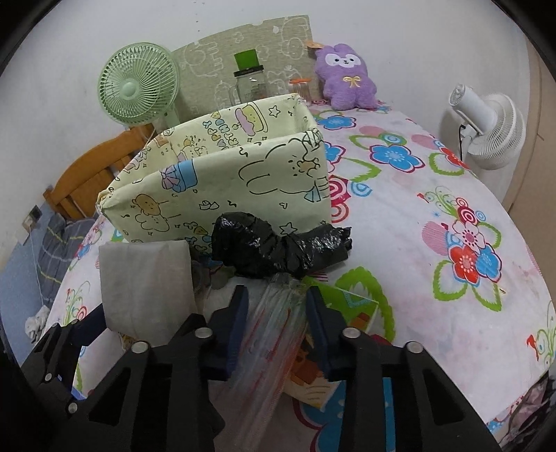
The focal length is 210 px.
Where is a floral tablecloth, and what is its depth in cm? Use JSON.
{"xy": [434, 216], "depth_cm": 17.2}
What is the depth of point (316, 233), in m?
0.147
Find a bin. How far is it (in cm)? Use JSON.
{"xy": [222, 181], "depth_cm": 13.4}
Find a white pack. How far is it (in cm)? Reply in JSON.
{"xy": [146, 278], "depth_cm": 10.5}
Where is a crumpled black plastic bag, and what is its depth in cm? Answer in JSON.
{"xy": [278, 247], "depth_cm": 14.2}
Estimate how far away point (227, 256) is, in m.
0.149
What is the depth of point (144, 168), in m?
0.204
